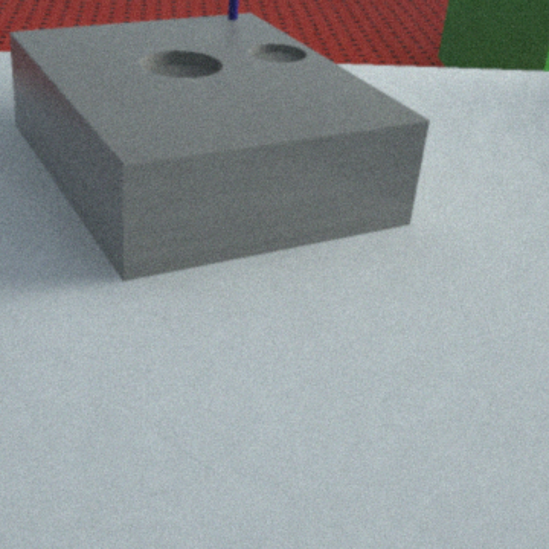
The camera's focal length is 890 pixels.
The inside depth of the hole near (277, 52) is 0.6 cm.
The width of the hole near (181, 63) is 5.0 cm.
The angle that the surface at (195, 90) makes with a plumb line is 90°.
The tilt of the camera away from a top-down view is 59°.
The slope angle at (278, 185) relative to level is 90°.
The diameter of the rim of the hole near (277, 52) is 3.7 cm.
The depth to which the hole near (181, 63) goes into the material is 0.9 cm.
